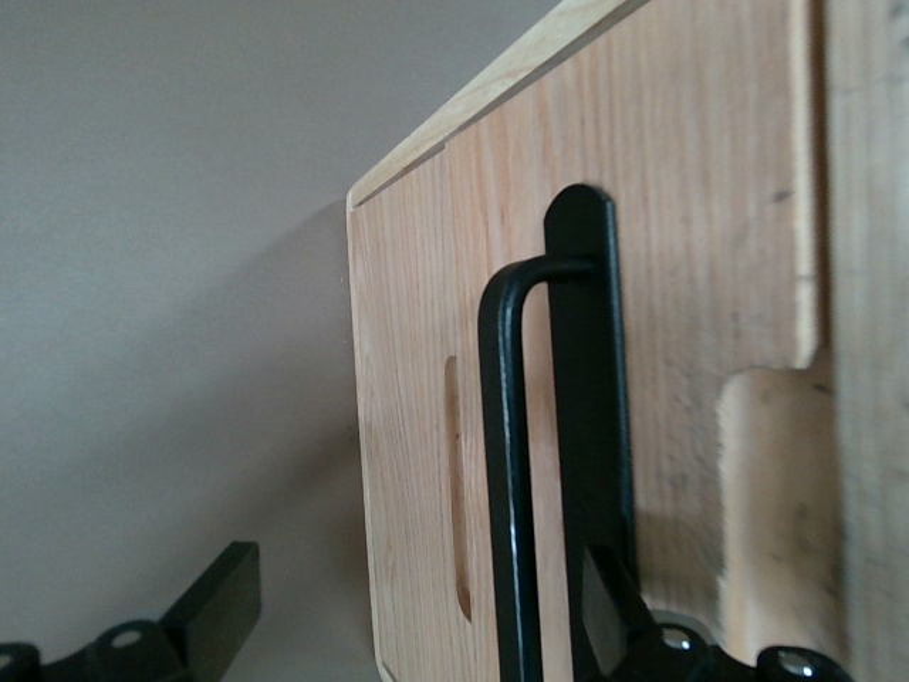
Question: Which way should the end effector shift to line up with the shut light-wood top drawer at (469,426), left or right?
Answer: right

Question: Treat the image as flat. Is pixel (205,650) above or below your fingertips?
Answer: below

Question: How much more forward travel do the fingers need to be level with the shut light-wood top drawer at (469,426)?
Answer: 6.7 cm

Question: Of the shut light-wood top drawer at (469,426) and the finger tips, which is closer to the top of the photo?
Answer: the shut light-wood top drawer at (469,426)

